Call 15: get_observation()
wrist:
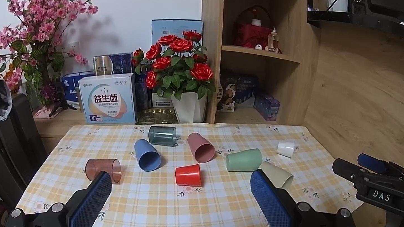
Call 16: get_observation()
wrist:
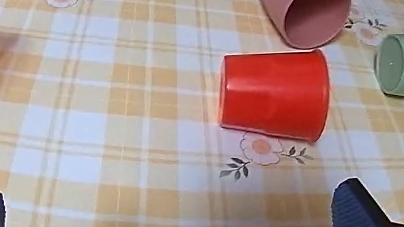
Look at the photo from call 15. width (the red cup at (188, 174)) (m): 0.070
